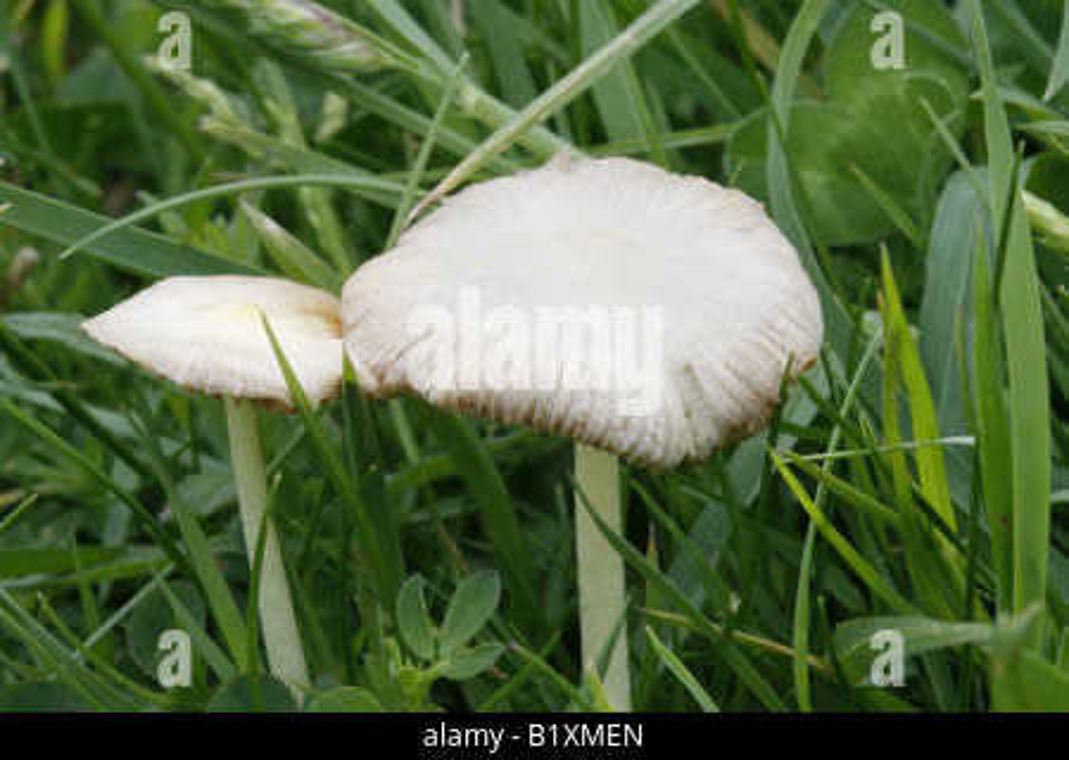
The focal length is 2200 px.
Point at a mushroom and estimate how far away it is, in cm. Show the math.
Pixel: (590, 331)
Edge pixels: (348, 283), (808, 364)
Span in pixels = √((808 − 348)² + (364 − 283)²) = 467 px
Real span ≈ 4.3 cm
Distance from the camera = focal length × real span / span in pixels = 2200 × 4.3 / 467 = 20.3 cm
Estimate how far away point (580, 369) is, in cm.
19.1
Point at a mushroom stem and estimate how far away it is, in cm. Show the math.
Pixel: (272, 564)
Edge pixels: (231, 397), (295, 694)
Span in pixels = √((295 − 231)² + (694 − 397)²) = 304 px
Real span ≈ 3.0 cm
Distance from the camera = focal length × real span / span in pixels = 2200 × 3.0 / 304 = 21.7 cm
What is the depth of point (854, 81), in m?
0.27
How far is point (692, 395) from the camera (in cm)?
19.4
